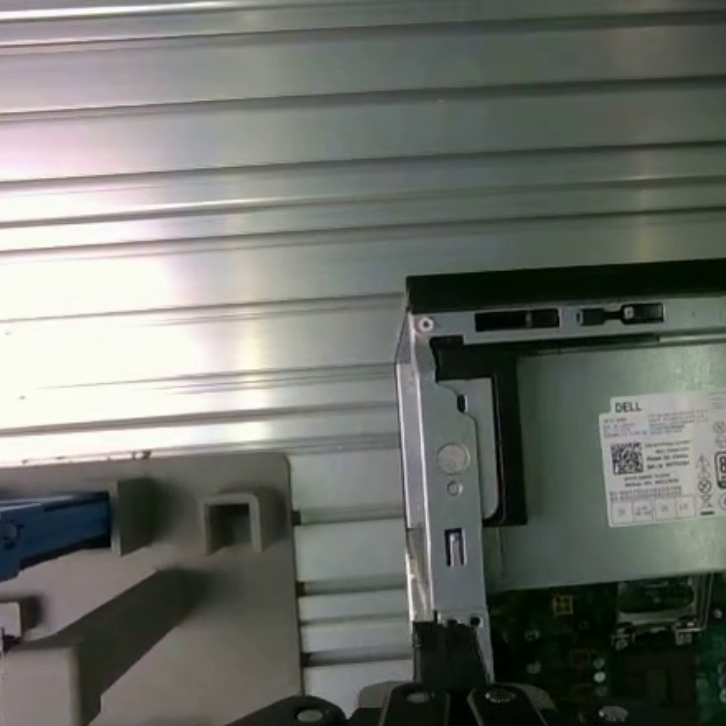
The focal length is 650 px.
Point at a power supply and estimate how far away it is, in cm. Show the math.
Location: (685, 479)
Endpoints: (665, 338), (686, 573)
Apparent span = sqrt((686 - 665)^2 + (573 - 338)^2) = 236 px
True span: about 7.8 cm
Distance from the camera = focal length * true span / apparent span = 650 * 7.8 / 236 = 21.5 cm
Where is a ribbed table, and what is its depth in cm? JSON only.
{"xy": [208, 216], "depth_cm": 37.2}
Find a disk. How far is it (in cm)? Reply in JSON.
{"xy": [17, 528], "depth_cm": 24.0}
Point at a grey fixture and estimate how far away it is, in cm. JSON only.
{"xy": [175, 612], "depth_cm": 34.6}
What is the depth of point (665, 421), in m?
0.215
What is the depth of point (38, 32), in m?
0.374
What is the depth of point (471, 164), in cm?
37.9
